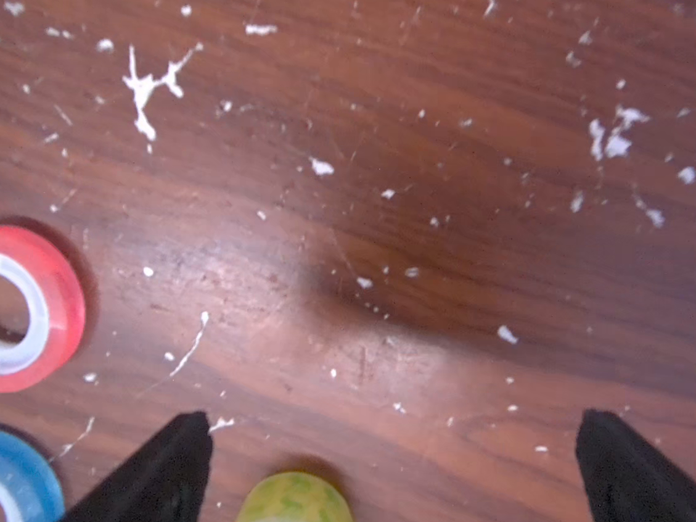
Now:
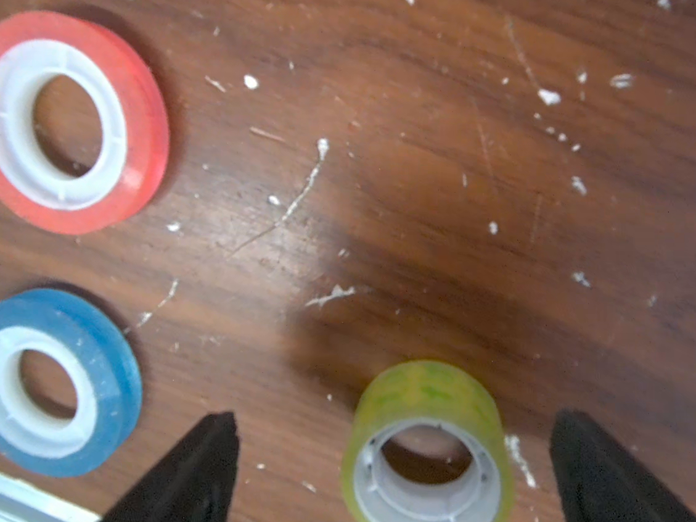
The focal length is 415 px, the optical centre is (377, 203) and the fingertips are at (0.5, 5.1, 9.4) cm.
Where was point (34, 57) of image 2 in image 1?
out of view
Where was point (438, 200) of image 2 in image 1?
[291, 354]
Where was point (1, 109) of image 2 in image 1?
out of view
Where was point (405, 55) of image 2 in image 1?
[261, 254]
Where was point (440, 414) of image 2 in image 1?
out of view
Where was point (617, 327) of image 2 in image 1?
[429, 441]
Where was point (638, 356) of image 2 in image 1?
[446, 462]
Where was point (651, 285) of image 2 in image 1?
[449, 411]
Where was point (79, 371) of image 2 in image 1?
[9, 499]
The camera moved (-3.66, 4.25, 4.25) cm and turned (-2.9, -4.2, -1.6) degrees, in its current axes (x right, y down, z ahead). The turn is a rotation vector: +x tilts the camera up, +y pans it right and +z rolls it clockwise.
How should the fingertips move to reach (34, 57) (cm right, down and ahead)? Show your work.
In image 1: out of view, so can't triangulate
Depth by eye ≈ 10.7 cm
Right of the camera ≈ -8.9 cm
Down from the camera ≈ -3.5 cm
From the fingertips = (right, down, depth) - fingertips = (-8.9, -3.5, 10.7) - (0.5, 5.1, 9.4) = (-9.4, -8.6, 1.3) cm
Between the fingers? no
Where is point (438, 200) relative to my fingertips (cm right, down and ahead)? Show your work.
In image 1: (291, 354)
Lens distortion: small, but non-square pixels can throw off triangulation
Depth by eye ≈ 10.8 cm
Right of the camera = (x - centre x) * depth / focal length = (438 - 377) * 10.8 / 415 = 1.6 cm
Down from the camera = (y - centre y) * depth / focal length = (200 - 203) * 10.8 / 415 = -0.1 cm
From the fingertips = (right, down, depth) - fingertips = (1.6, -0.1, 10.8) - (0.5, 5.1, 9.4) = (1.1, -5.2, 1.4) cm
Between the fingers? no
